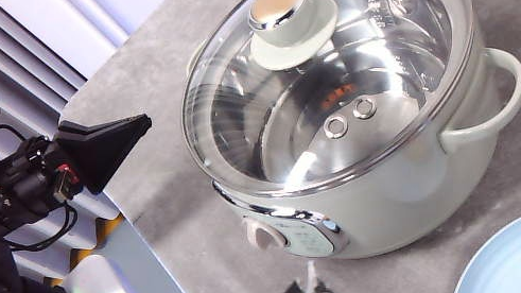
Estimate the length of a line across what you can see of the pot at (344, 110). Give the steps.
True size ≈ 21.8 cm
Edges: (221, 194), (474, 18)
Size in the image = √((474 - 221)² + (194 - 18)²) = 308 px
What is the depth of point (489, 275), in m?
0.36
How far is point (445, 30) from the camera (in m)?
0.36
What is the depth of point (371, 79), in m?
0.47
